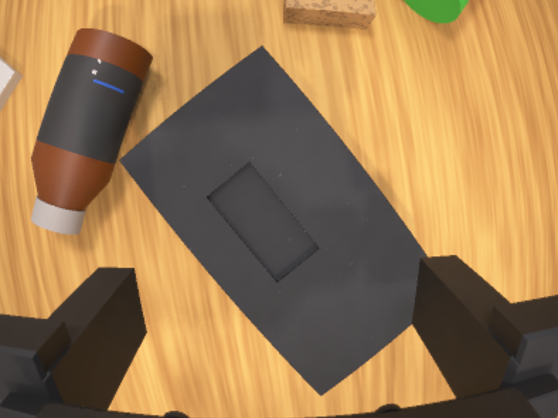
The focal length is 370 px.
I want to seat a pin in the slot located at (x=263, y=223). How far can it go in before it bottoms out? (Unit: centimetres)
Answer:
0.4 centimetres
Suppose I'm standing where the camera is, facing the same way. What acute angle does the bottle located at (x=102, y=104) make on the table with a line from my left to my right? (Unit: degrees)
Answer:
72°
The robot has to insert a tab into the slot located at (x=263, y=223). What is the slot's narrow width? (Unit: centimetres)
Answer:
2.5 centimetres
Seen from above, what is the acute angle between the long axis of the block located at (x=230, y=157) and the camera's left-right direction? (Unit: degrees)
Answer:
51°
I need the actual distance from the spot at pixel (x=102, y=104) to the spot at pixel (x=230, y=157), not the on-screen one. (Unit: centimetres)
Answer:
7.0 centimetres
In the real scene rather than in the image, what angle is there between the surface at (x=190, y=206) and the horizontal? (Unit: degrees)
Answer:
0°
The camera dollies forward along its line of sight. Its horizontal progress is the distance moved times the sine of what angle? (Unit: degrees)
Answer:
5°
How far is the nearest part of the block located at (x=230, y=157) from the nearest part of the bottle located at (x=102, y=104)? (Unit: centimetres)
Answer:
1.2 centimetres
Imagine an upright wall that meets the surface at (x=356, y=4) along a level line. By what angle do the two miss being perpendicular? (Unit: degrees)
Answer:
2°
